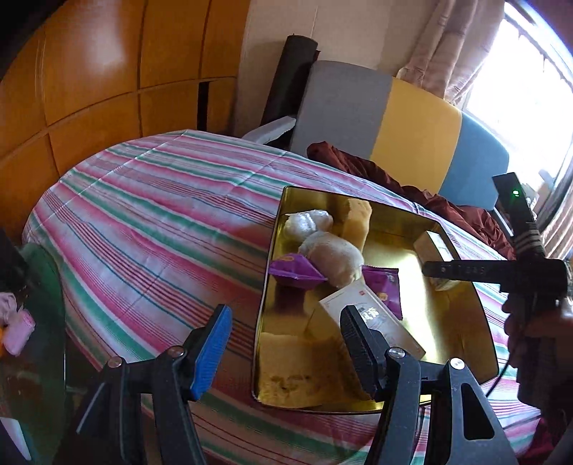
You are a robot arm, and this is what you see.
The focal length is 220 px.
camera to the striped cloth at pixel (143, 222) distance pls approx. 28.3 cm
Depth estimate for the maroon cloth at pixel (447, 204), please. approx. 44.6 cm
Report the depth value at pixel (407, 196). approx. 49.4 cm
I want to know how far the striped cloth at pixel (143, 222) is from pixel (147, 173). approx. 18.1 cm
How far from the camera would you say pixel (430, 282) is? approx. 28.1 cm
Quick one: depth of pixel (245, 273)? approx. 25.2 cm
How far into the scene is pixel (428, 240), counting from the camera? approx. 22.6 cm
